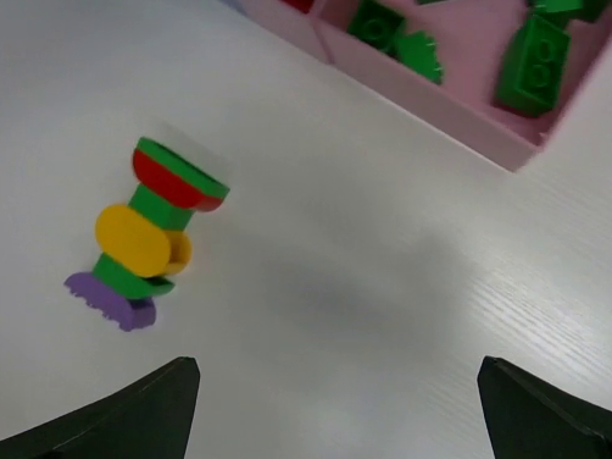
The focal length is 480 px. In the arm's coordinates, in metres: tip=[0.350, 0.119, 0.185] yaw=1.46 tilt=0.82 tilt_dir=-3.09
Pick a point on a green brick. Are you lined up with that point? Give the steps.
Green brick: at (537, 54)
Going straight down, the gripper lands at: (389, 315)
Gap right in the image ≈ 0.093 m
Gap up in the image ≈ 0.161 m
Image right, in the arm's axes = (cos(yaw), sin(yaw)) = (cos(1.46), sin(1.46)) = (0.111, 0.994)
Image up, in the arm's axes = (-sin(yaw), cos(yaw)) = (-0.994, 0.111)
Move = gap right * image right + gap up * image up = 0.093 * (0.111, 0.994) + 0.161 * (-0.994, 0.111) = (-0.150, 0.110) m
New position = tip + move = (0.350, 0.119) + (-0.150, 0.110) = (0.200, 0.229) m
Length of the move = sqrt((-0.150)^2 + 0.110^2) = 0.186 m
Lined up (within 0.02 m)? 0.186 >= 0.02, so no
